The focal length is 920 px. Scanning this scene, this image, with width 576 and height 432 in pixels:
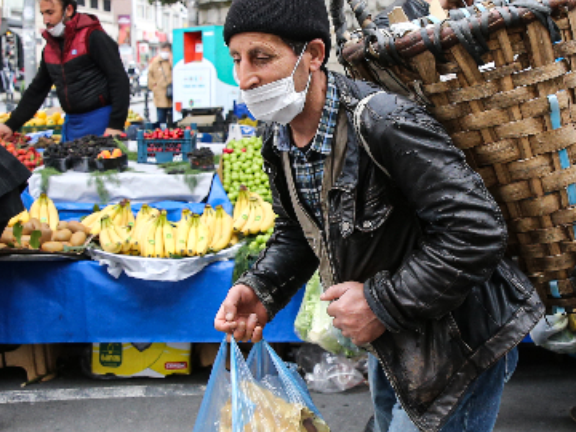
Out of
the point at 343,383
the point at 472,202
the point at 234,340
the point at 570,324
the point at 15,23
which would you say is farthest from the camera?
the point at 15,23

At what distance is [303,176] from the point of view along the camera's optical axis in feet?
6.66

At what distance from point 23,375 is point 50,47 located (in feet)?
7.64

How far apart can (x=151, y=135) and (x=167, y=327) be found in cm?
218

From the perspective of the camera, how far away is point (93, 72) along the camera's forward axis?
6.34 metres

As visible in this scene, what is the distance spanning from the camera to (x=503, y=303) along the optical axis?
77.8 inches

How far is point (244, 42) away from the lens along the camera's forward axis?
1.93 metres

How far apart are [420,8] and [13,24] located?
163 feet

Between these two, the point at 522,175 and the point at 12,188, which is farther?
the point at 12,188

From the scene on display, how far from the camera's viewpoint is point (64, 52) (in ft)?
20.3

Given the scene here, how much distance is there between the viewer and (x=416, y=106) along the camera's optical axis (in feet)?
6.18

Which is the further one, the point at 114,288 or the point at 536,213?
the point at 114,288

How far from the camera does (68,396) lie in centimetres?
470

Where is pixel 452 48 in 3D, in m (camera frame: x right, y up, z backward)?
(0.33, 0.34, -1.84)

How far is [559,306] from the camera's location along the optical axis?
6.92 ft

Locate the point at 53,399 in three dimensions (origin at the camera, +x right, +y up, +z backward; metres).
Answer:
(-1.16, -0.91, -4.66)

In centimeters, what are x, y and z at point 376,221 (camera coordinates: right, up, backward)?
(19, -1, -193)

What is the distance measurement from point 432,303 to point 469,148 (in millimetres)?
360

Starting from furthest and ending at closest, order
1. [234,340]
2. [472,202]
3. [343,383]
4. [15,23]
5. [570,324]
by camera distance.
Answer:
[15,23] → [343,383] → [570,324] → [234,340] → [472,202]

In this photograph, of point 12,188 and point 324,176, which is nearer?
point 324,176

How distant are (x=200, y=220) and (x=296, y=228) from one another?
105 inches

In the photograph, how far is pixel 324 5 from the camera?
78.9 inches

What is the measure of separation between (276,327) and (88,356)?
1088 mm
